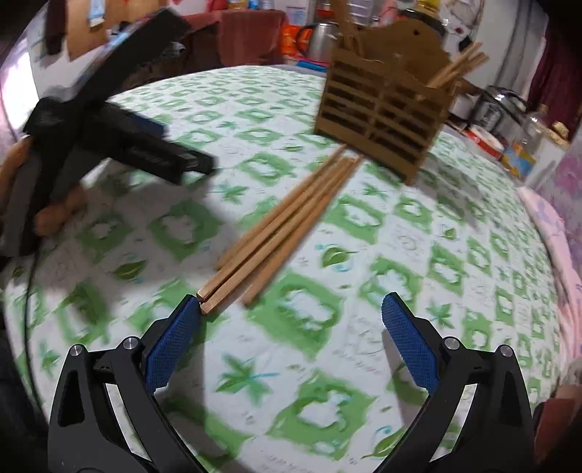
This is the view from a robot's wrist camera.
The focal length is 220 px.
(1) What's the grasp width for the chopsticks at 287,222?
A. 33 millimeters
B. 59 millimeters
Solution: A
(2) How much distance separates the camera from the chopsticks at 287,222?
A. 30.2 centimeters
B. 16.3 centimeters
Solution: B
